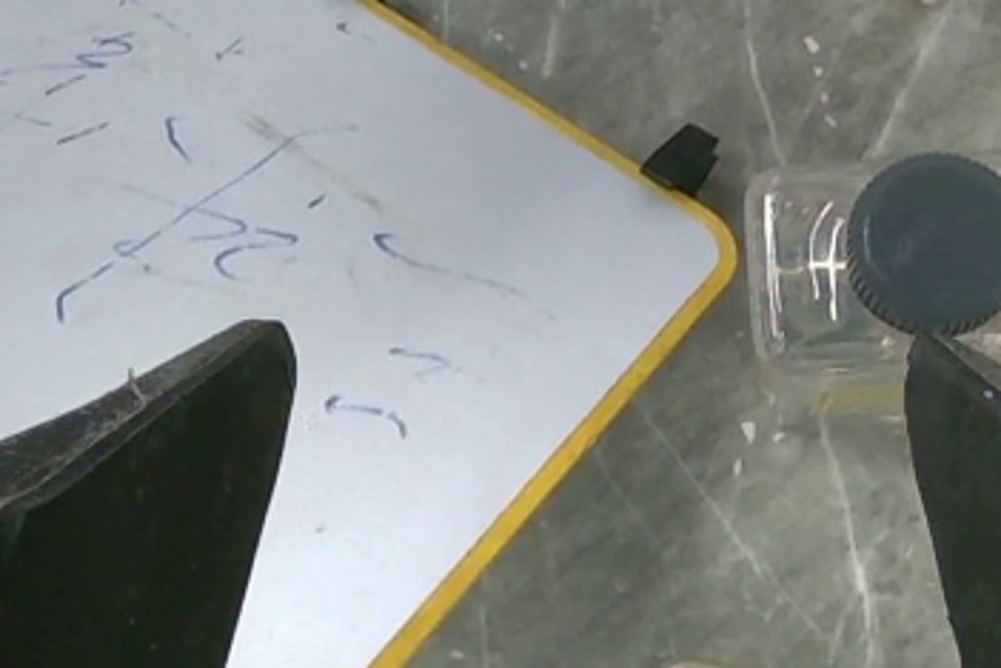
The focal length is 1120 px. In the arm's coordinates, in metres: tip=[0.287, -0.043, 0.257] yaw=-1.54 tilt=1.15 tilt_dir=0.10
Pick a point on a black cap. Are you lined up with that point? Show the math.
Black cap: pixel (939, 232)
Spot straight below the gripper: (724, 463)
Offset right in the image ≈ 0.053 m
Offset up in the image ≈ 0.033 m
Image right, in the arm's axes = (cos(yaw), sin(yaw)) = (cos(-1.54), sin(-1.54)) = (0.031, -1.000)
Image up, in the arm's axes = (-sin(yaw), cos(yaw)) = (1.000, 0.031)
Move = offset right × image right + offset up × image up = 0.053 × (0.031, -1.000) + 0.033 × (1.000, 0.031) = (0.035, -0.052) m
Goal = tip + move = (0.287, -0.043) + (0.035, -0.052) = (0.322, -0.095) m
Distance to move = √(0.035² + (-0.052)²) = 0.063 m
Lined up (within 0.02 m)? 0.063 ≥ 0.02, so no
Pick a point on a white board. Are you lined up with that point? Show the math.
White board: pixel (98, 135)
Spot straight below the gripper: (724, 463)
Offset right in the image ≈ -0.190 m
Offset up in the image ≈ 0.097 m
Image right, in the arm's axes = (cos(yaw), sin(yaw)) = (cos(-1.54), sin(-1.54)) = (0.031, -1.000)
Image up, in the arm's axes = (-sin(yaw), cos(yaw)) = (1.000, 0.031)
Move = offset right × image right + offset up × image up = -0.190 × (0.031, -1.000) + 0.097 × (1.000, 0.031) = (0.091, 0.193) m
Goal = tip + move = (0.287, -0.043) + (0.091, 0.193) = (0.378, 0.150) m
Distance to move = √(0.091² + 0.193²) = 0.213 m
Lined up (within 0.02 m)? 0.213 ≥ 0.02, so no
